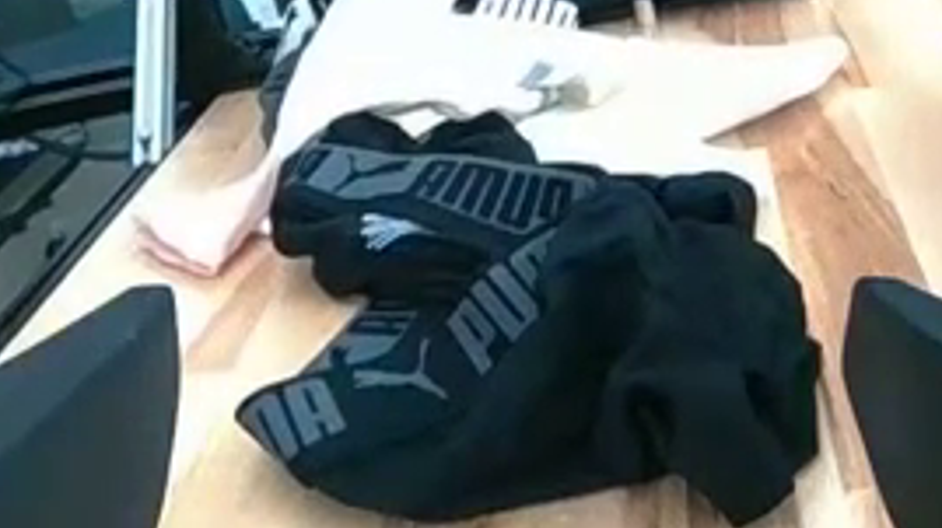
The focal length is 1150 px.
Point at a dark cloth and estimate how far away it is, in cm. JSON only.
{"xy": [569, 358], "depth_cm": 34.5}
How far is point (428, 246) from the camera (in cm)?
40.2
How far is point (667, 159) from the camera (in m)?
0.53
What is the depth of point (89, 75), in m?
0.87
